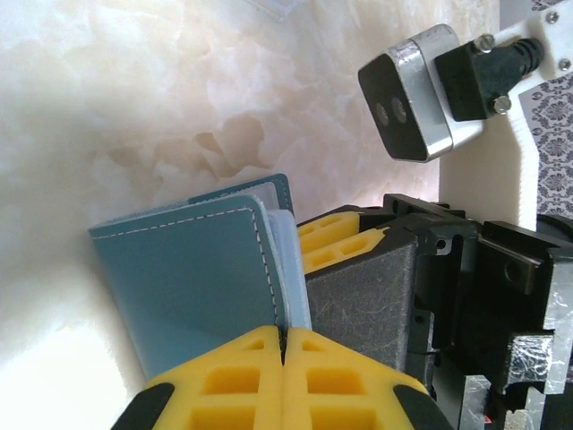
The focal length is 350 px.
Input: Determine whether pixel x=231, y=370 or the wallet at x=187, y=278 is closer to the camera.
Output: Closer: pixel x=231, y=370
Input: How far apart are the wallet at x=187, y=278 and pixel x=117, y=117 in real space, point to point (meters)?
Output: Around 0.065 meters, point to point.
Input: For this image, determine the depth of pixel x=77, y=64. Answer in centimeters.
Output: 11.2 centimeters from the camera.
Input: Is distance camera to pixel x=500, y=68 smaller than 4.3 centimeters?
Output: Nope.
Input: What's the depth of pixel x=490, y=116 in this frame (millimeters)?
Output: Close to 110 millimeters.
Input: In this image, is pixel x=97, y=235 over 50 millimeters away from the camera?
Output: Yep.
